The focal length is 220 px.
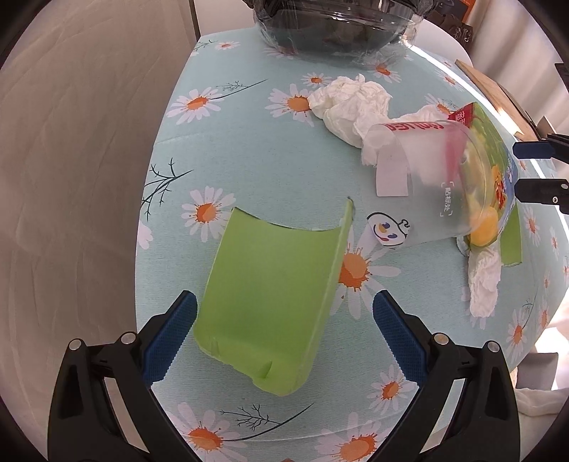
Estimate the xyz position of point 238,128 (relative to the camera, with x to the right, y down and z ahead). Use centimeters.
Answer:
(-3.9, -8.7, 17.0)

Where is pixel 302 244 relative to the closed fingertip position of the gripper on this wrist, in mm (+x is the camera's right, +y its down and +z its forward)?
(12, -26, 6)

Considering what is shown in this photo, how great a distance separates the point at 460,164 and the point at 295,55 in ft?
0.82

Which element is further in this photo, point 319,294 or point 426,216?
point 319,294

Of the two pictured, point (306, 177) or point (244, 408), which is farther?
point (306, 177)

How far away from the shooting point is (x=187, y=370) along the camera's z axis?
0.11 meters

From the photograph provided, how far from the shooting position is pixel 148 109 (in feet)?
1.46

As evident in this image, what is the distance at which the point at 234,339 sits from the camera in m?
0.12

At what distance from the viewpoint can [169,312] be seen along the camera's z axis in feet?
0.28

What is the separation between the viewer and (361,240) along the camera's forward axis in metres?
0.14

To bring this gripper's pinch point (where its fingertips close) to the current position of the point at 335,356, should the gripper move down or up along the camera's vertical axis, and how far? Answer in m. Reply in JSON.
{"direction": "down", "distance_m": 0.041}

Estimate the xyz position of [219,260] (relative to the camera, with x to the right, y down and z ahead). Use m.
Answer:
(-0.040, 0.019, 0.133)

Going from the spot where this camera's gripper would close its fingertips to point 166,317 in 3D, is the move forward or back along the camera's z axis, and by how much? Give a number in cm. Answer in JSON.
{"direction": "back", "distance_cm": 5.1}

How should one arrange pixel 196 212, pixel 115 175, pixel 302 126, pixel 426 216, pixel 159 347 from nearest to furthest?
pixel 159 347 < pixel 426 216 < pixel 196 212 < pixel 302 126 < pixel 115 175

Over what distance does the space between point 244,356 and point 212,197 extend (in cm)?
10.7

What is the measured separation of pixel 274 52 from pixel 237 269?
0.28 metres

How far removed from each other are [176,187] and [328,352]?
155mm

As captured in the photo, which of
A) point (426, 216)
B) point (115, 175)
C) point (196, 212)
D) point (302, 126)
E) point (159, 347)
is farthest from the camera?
point (115, 175)

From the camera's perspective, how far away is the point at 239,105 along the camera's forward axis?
0.595ft

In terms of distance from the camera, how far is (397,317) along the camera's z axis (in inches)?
3.22

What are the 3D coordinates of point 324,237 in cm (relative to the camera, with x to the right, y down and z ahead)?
(2.6, 0.4, 13.9)

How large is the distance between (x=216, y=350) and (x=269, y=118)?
183 mm

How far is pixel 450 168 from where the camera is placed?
0.08 metres

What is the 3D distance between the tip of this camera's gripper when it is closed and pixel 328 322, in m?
0.03

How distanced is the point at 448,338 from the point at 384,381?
0.236 feet

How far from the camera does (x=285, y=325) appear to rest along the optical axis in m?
0.12

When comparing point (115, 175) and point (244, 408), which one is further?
point (115, 175)
